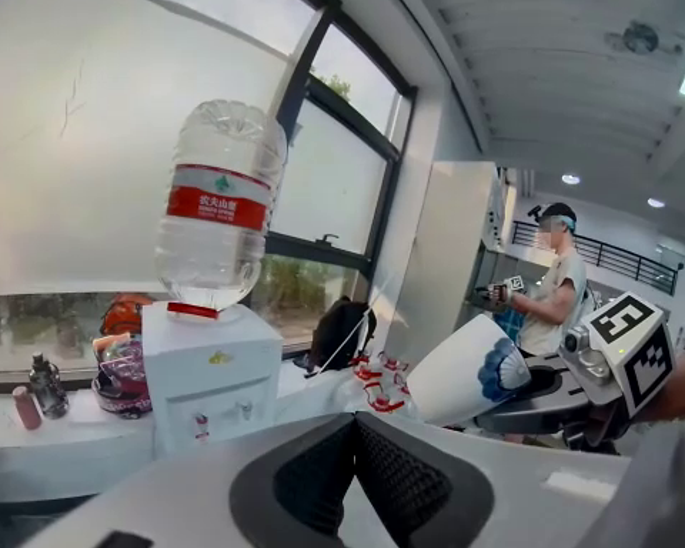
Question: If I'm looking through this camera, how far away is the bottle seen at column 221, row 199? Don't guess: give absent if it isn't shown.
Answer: It's about 37.7 cm away.

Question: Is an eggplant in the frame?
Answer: No

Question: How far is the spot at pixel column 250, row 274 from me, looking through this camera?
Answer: I'd say 48.2 cm.

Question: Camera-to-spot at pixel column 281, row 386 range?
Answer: 98.2 cm, roughly.

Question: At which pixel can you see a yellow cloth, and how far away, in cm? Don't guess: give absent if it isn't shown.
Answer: absent

